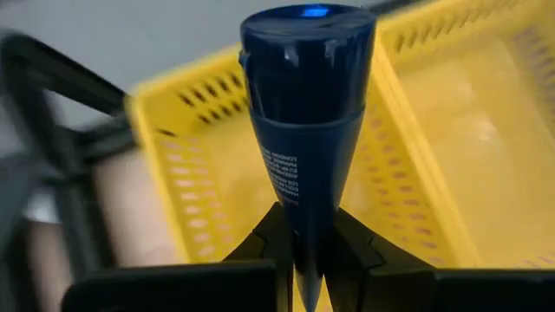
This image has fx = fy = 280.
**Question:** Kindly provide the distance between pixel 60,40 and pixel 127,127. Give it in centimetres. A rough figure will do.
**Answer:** 9 cm

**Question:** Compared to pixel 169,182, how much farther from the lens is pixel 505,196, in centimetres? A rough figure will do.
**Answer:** 4 cm

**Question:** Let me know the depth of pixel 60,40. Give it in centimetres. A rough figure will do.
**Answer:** 20 cm

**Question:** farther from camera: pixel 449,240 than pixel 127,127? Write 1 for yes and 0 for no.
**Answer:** 0

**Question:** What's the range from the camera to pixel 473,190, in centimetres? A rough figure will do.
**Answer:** 17 cm

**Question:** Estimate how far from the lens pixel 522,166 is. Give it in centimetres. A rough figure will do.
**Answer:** 17 cm

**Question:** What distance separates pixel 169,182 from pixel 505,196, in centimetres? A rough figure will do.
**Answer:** 19 cm

